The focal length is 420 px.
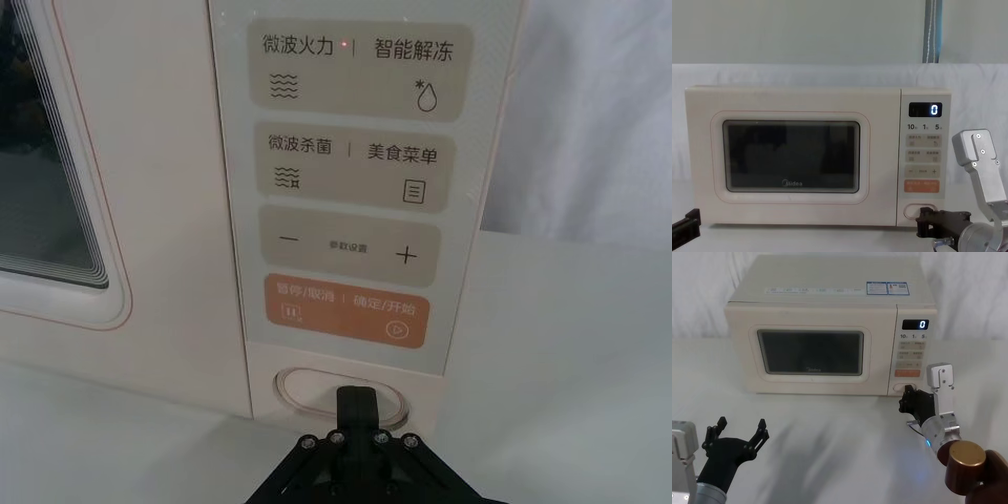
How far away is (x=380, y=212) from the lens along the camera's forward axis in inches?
4.94

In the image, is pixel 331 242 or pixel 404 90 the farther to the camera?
pixel 331 242

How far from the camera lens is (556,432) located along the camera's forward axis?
0.21 m

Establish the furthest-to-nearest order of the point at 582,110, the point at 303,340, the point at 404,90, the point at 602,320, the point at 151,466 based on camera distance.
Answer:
the point at 582,110
the point at 602,320
the point at 151,466
the point at 303,340
the point at 404,90

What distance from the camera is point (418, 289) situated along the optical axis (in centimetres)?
13.6

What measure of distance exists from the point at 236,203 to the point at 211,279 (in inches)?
1.40

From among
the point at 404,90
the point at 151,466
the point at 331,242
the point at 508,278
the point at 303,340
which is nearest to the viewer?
the point at 404,90

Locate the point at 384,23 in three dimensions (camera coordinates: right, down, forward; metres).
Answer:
(0.012, -0.057, 0.101)

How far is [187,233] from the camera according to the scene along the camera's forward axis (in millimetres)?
148

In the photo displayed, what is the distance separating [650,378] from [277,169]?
255mm

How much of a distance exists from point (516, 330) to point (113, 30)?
0.884ft

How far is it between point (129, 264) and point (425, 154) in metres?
0.12

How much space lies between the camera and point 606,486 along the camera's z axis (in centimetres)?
18.6

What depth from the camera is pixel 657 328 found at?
0.28 meters

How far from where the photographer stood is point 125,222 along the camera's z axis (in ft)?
0.50

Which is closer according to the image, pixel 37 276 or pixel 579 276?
pixel 37 276

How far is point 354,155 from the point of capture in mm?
119

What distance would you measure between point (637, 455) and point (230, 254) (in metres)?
0.21

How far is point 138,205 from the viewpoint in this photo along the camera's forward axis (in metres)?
0.15

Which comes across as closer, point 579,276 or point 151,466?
point 151,466

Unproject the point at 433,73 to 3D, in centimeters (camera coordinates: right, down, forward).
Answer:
(2.5, -4.6, 10.4)

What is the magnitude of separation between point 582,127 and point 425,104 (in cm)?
38.8

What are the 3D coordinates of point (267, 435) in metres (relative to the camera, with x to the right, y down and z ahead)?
(-0.033, 0.089, 0.202)
